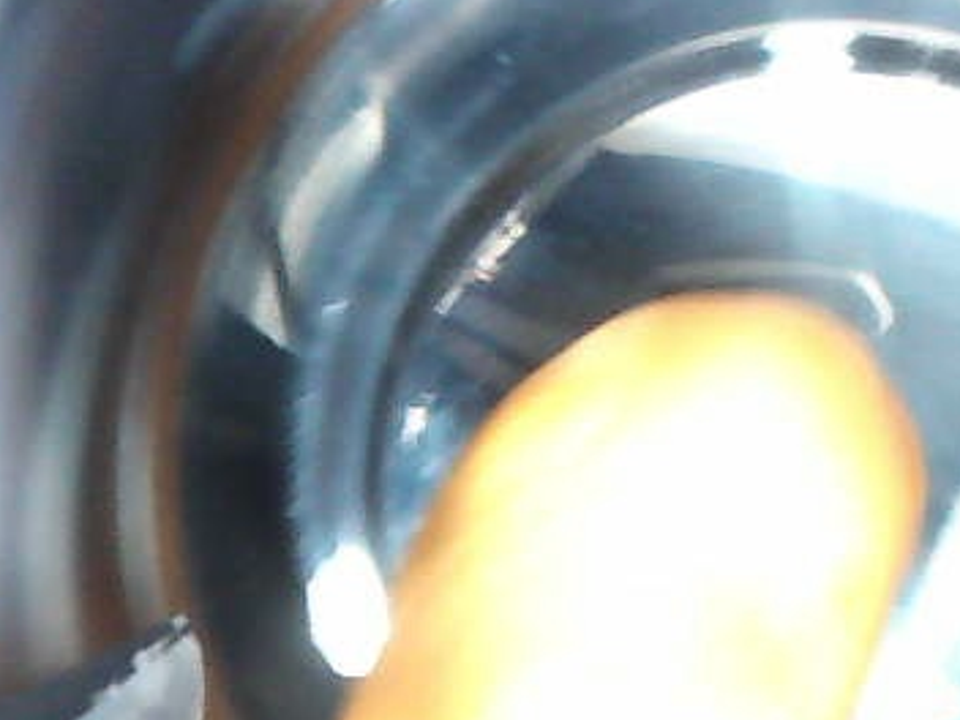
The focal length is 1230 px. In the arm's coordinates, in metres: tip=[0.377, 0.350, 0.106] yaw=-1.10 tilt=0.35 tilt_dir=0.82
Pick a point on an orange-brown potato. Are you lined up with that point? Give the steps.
Orange-brown potato: at (628, 642)
Where the gripper would land: (647, 656)
Offset right in the image ≈ -0.001 m
Offset up in the image ≈ 0.005 m
Image right, in the arm's axes = (cos(yaw), sin(yaw)) = (cos(-1.10), sin(-1.10)) = (0.454, -0.891)
Image up, in the arm's axes = (-sin(yaw), cos(yaw)) = (0.891, 0.454)
Move = offset right * image right + offset up * image up = -0.001 * (0.454, -0.891) + 0.005 * (0.891, 0.454) = (0.004, 0.003) m
New position = tip + move = (0.377, 0.350) + (0.004, 0.003) = (0.381, 0.353) m
Length of the move = sqrt(0.004^2 + 0.003^2) = 0.005 m
Lined up (within 0.02 m)? 0.005 < 0.02, so yes
